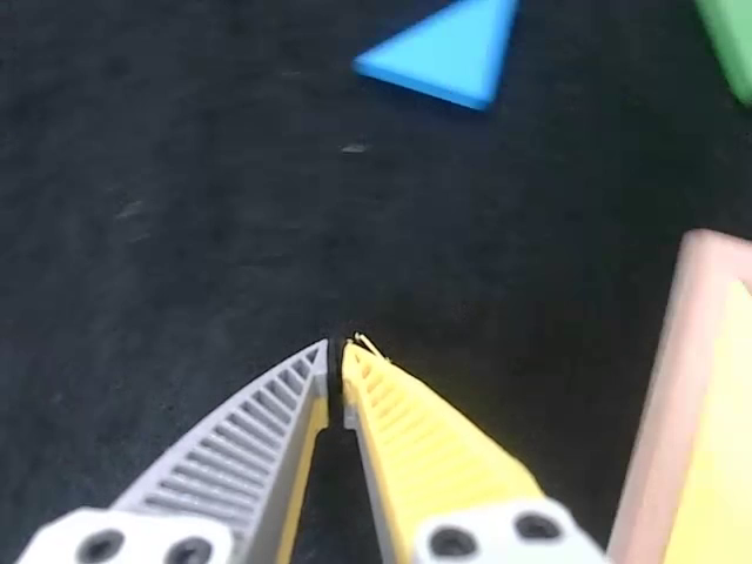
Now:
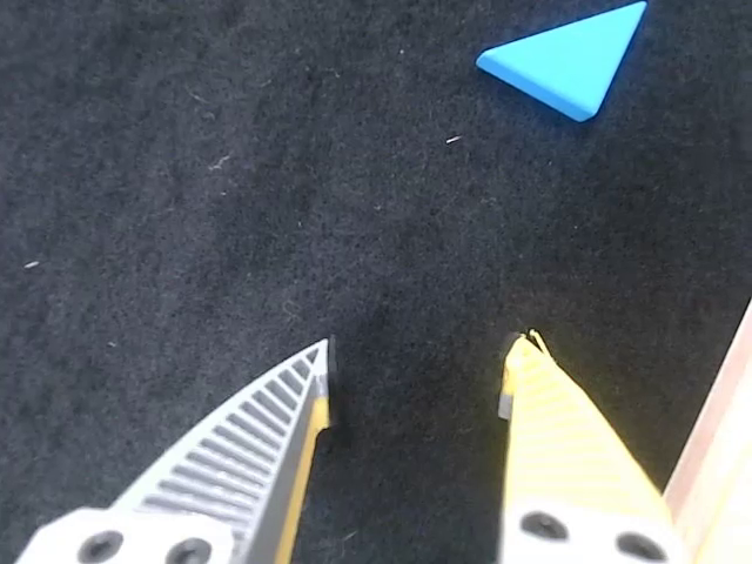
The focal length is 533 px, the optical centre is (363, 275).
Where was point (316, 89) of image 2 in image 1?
[213, 123]
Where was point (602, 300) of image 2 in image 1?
[528, 278]
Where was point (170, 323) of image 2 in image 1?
[110, 371]
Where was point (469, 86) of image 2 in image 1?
[356, 93]
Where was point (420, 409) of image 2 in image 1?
hidden
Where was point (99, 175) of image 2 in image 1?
[20, 242]
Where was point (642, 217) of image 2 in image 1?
[554, 191]
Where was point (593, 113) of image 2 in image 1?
[485, 99]
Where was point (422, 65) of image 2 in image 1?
[312, 82]
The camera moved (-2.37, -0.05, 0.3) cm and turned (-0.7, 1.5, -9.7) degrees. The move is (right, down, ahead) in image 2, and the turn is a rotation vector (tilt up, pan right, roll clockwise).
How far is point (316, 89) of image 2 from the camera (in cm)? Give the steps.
Match in image 1: (213, 123)
Lens distortion: small
Corrected for the turn = (213, 123) rotated by (0.7, -1.5, 9.7) degrees = (226, 90)
Shift in x = 226 − 316 = -90 px
Pixels from centre = 226 − 363 = -137 px
Depth = (focal length × move right − pixels from centre × move ahead) ÷ shift = (533 × (-2.37) − (-137) × 0.3) ÷ (-90) = (-1263.21 − (-41.1)) ÷ (-90) = -1222.11 ÷ (-90) = 13.6 cm
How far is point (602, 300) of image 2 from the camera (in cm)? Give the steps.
Match in image 1: (528, 278)
Lens distortion: small
Corrected for the turn = (528, 278) rotated by (0.7, -1.5, 9.7) degrees = (511, 298)
Shift in x = 511 − 602 = -91 px
Pixels from centre = 511 − 363 = 148 px
Depth = (focal length × move right − pixels from centre × move ahead) ÷ shift = (533 × (-2.37) − 148 × 0.3) ÷ (-91) = (-1263.21 − 44.4) ÷ (-91) = -1307.61 ÷ (-91) = 14.4 cm
